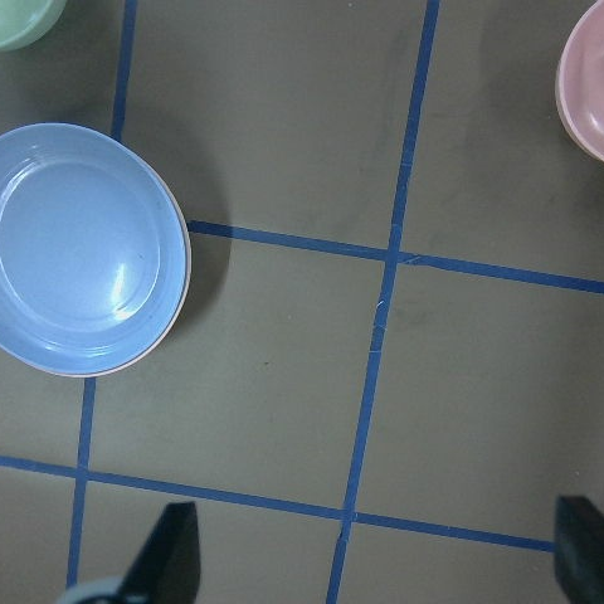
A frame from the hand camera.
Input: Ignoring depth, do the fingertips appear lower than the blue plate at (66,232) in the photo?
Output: Yes.
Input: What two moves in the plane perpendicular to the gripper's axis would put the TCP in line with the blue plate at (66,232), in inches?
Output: Left by 9.3 inches and up by 3.1 inches.
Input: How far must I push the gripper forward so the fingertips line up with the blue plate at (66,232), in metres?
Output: Approx. 0.347 metres.
